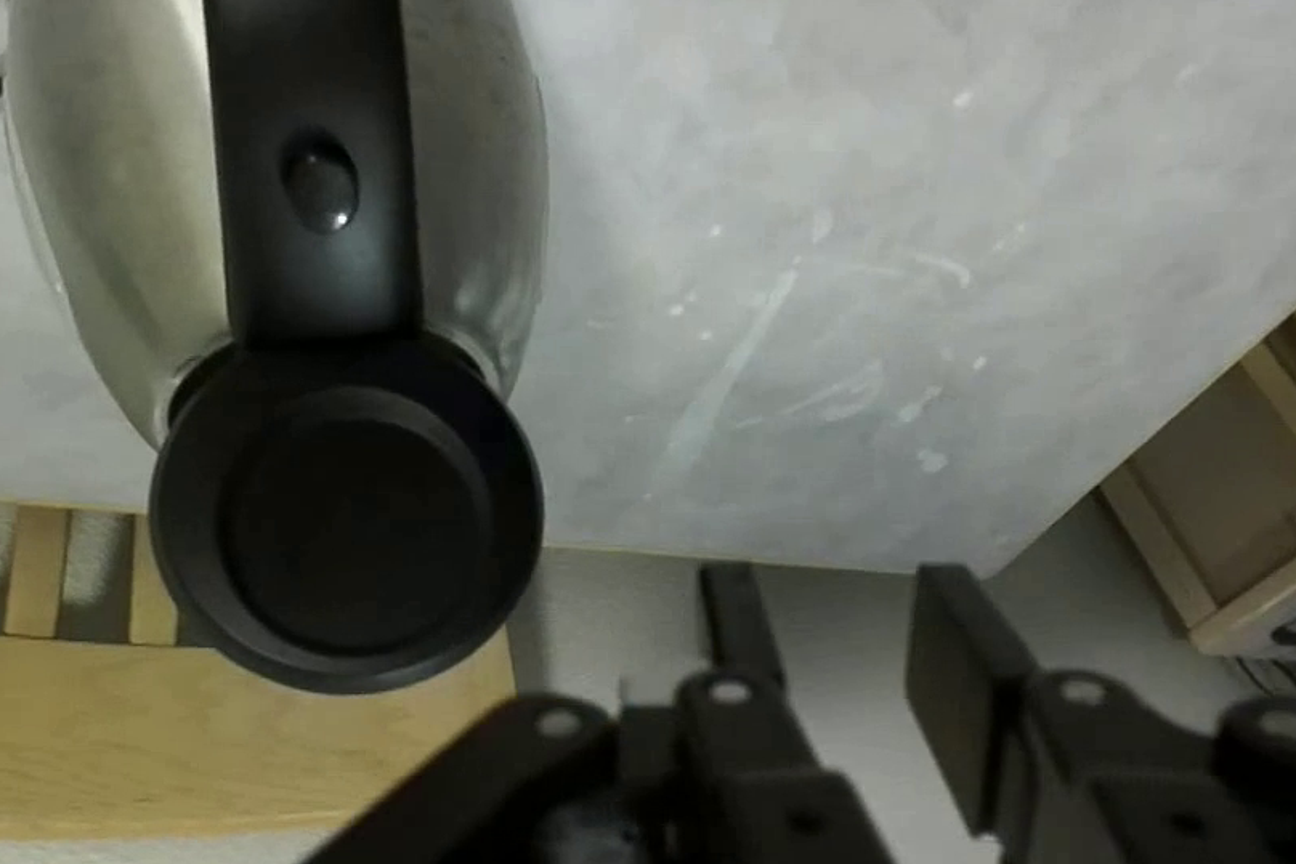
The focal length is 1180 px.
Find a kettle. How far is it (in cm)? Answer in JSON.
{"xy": [281, 132], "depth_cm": 22.3}
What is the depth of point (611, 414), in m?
0.675
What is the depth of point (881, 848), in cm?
9.4
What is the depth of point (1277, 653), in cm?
133.1
